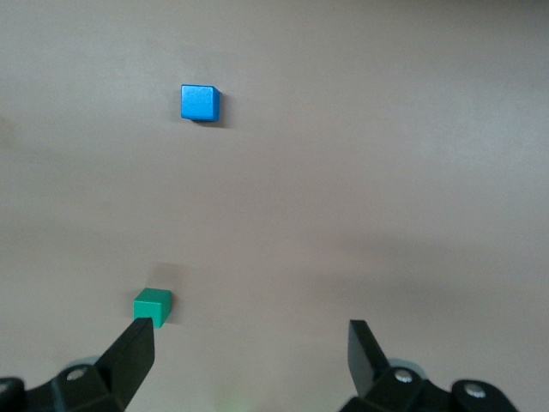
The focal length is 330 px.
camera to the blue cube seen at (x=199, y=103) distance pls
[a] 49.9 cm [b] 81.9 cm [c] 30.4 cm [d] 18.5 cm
[a] 49.9 cm

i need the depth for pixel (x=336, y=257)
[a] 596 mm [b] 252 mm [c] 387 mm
[a] 596 mm

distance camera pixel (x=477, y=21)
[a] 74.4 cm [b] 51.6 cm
[b] 51.6 cm

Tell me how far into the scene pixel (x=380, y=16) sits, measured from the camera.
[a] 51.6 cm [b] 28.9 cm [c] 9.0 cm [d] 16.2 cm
[a] 51.6 cm

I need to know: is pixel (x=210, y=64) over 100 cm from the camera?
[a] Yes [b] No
[b] No

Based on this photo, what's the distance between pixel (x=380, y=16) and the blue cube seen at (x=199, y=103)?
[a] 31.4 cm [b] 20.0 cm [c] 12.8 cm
[a] 31.4 cm

